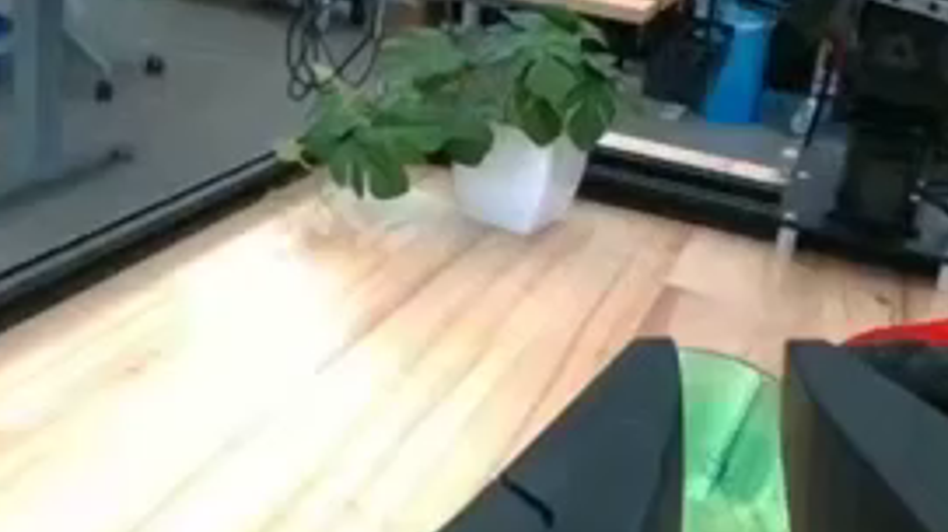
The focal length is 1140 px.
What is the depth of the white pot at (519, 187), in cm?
72.8
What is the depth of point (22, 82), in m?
2.79
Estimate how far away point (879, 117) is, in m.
0.74
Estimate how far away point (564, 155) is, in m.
0.69
